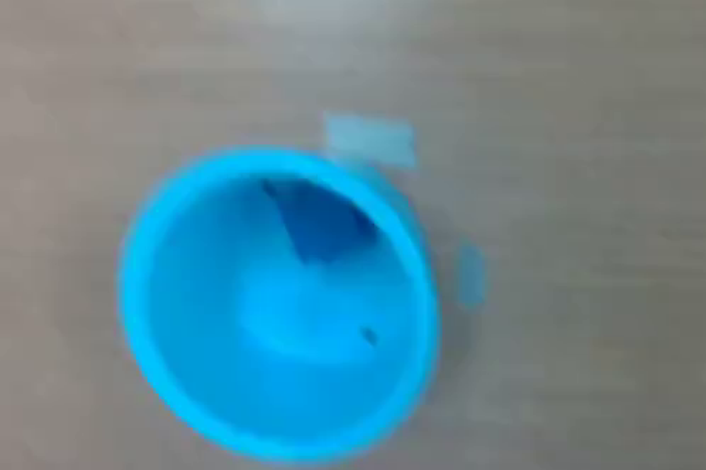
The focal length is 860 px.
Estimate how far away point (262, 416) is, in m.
0.297
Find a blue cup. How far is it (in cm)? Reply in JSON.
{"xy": [291, 356], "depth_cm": 34.5}
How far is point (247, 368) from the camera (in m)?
0.322
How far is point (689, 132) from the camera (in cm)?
32.2
